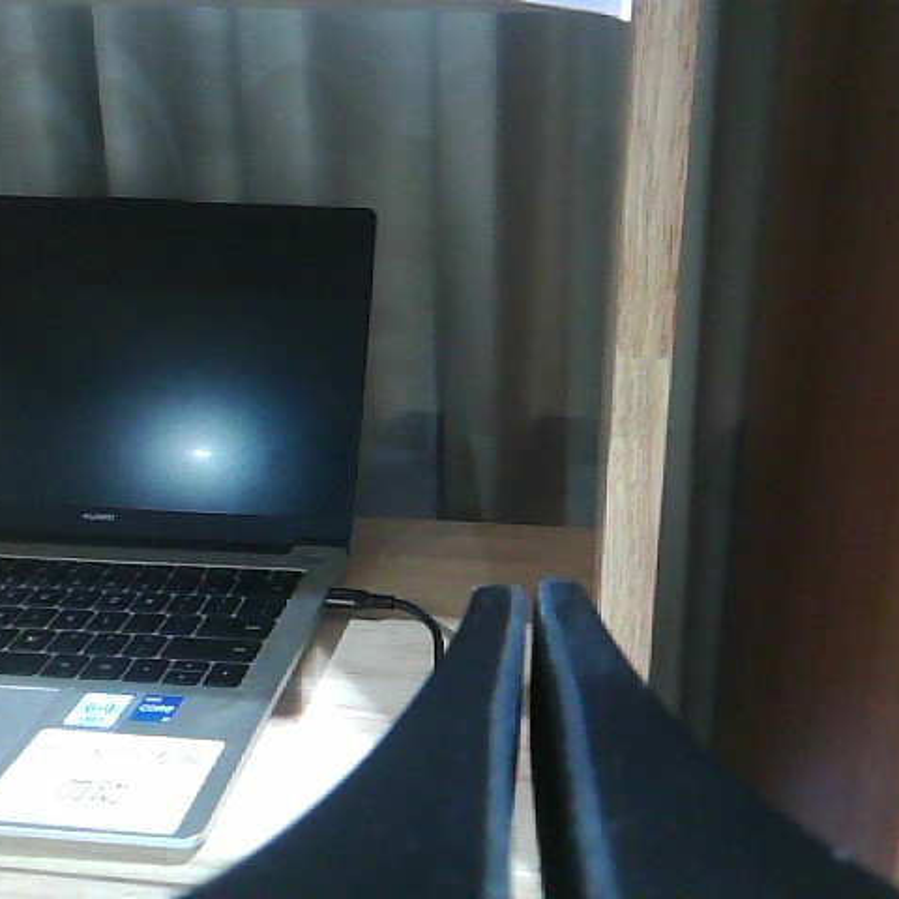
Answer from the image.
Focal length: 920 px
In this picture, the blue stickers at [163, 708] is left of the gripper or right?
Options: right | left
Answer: left
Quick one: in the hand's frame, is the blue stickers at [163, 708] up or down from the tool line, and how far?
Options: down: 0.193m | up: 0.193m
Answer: down: 0.193m
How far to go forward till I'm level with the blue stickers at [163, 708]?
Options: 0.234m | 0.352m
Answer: 0.234m
